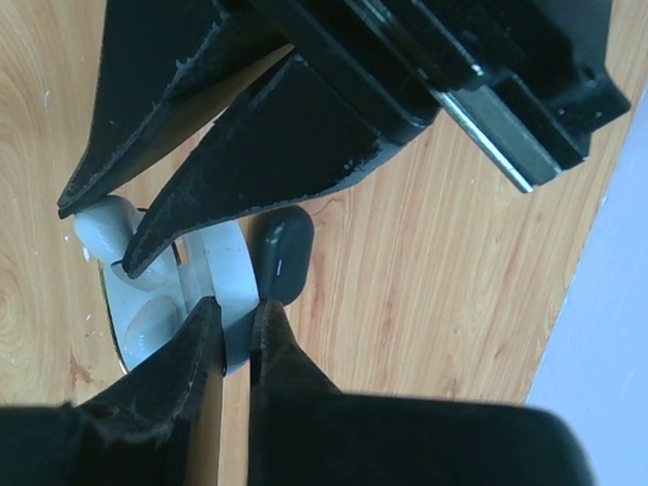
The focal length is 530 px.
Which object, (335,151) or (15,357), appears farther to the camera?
(15,357)

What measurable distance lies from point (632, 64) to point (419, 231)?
9.73 inches

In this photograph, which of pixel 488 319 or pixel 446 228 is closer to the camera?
pixel 446 228

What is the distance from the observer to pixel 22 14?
198 millimetres

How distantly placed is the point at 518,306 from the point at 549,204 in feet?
0.354

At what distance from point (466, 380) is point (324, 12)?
527mm

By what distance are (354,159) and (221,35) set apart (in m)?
0.028

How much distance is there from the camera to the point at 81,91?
0.224m

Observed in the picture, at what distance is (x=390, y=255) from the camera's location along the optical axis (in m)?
0.398

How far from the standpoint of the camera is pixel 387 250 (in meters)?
0.394

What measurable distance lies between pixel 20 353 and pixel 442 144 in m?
0.298

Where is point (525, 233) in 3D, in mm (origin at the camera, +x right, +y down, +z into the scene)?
(177, -9, 496)

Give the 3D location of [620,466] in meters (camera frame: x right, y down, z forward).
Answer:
(0.302, 0.231, 0.583)

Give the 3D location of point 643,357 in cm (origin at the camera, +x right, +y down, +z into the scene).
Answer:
(30.4, 11.0, 54.8)

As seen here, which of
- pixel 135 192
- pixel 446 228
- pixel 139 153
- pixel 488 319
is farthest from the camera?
pixel 488 319

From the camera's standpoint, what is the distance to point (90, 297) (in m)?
0.266

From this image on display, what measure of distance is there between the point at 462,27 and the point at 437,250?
1.206 ft

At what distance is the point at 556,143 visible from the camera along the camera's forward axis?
76 mm

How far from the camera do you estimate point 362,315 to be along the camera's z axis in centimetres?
40.9

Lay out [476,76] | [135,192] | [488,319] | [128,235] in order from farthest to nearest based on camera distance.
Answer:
[488,319], [135,192], [128,235], [476,76]

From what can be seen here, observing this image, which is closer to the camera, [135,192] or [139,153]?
[139,153]

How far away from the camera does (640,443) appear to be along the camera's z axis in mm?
563

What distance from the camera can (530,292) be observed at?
0.550 metres
